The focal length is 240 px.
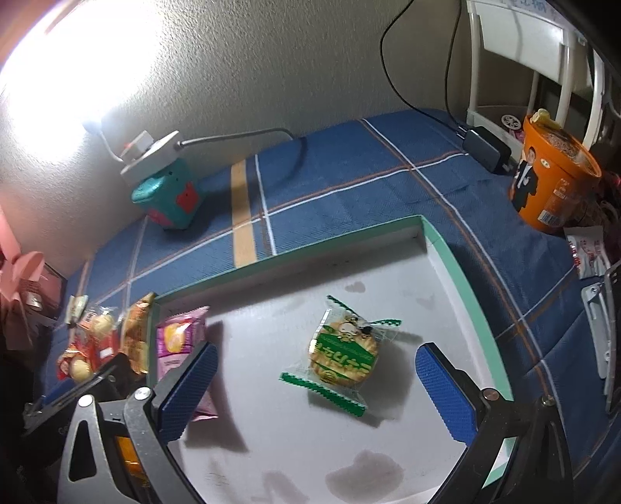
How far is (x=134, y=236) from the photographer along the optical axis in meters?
0.351

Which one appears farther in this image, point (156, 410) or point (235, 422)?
point (235, 422)

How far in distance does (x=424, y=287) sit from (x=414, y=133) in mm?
276

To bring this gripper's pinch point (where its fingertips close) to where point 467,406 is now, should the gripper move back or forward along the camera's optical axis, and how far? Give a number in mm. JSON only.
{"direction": "back", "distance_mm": 70}

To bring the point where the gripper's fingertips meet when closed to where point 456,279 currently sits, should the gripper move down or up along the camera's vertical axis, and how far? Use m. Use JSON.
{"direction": "up", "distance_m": 0.031}

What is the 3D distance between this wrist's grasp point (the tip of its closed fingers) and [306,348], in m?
0.070

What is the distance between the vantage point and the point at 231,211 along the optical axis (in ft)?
1.003

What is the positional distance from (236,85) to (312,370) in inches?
15.20

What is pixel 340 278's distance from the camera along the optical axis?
8.59 inches

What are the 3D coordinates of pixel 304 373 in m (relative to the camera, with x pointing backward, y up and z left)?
(-0.176, -0.079, 0.008)

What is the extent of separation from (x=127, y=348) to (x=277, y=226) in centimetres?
21.9

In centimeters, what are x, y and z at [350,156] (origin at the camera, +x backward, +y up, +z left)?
(-31.1, 16.6, -5.2)

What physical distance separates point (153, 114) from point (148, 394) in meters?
0.391

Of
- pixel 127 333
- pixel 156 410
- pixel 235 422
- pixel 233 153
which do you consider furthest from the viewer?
pixel 233 153

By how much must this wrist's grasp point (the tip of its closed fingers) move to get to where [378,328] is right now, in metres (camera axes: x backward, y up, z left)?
(-0.042, -0.006, -0.047)

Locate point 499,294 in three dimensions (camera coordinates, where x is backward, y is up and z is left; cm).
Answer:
(-17.4, -2.1, -17.4)

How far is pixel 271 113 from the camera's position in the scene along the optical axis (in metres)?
0.321

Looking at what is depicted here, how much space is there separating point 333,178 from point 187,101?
260 mm

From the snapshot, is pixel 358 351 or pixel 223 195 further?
pixel 223 195

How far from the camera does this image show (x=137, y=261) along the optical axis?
311 millimetres

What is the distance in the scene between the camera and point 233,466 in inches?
5.90

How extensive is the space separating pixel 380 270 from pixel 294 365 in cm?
11.3

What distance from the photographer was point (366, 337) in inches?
6.51

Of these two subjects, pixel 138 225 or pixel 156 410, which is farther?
pixel 138 225

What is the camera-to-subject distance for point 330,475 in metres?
0.136

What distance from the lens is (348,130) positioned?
0.350 m

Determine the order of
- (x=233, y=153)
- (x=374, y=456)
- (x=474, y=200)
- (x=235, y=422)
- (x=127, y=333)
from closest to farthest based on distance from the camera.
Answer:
(x=374, y=456) → (x=235, y=422) → (x=127, y=333) → (x=474, y=200) → (x=233, y=153)
